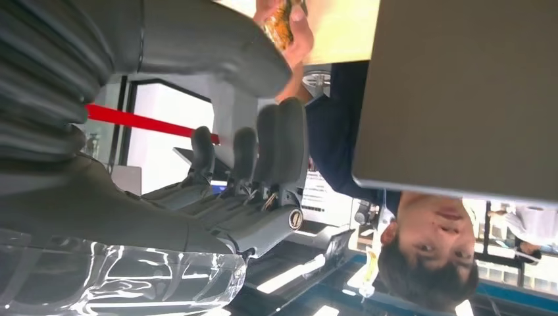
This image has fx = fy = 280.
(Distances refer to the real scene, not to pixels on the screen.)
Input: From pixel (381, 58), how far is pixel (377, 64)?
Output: Approx. 0.5cm.
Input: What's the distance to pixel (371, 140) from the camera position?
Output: Approx. 13.4cm.
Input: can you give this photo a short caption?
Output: a dark robotic hand reaches into an upside-down view of a bright indoor space with a person nearby.
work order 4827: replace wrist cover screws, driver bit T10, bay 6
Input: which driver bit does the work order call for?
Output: it calls for a T10 bit.
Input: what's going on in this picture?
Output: an upside-down shot shows a dark mechanical hand up close, a dark-haired person in a dark top, and a hand holding a small orange-patterned item.
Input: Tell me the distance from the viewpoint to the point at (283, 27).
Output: Approx. 35.2cm.
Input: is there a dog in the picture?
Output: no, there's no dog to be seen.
